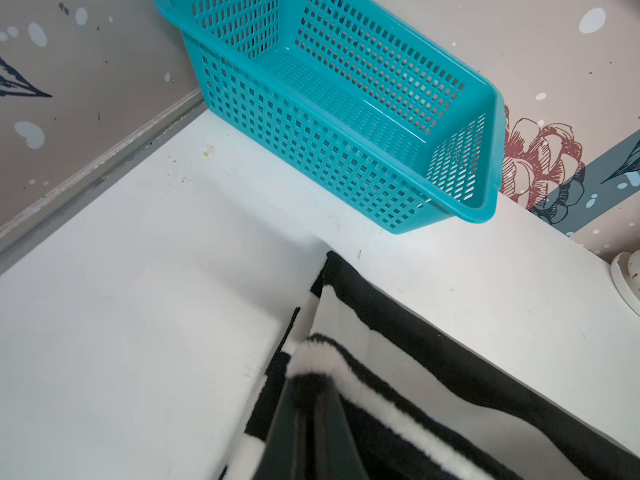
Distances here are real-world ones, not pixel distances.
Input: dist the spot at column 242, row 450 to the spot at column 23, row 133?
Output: 30.2 cm
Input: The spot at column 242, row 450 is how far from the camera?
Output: 19.3 cm
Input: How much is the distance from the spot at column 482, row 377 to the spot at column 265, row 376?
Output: 21.8 cm
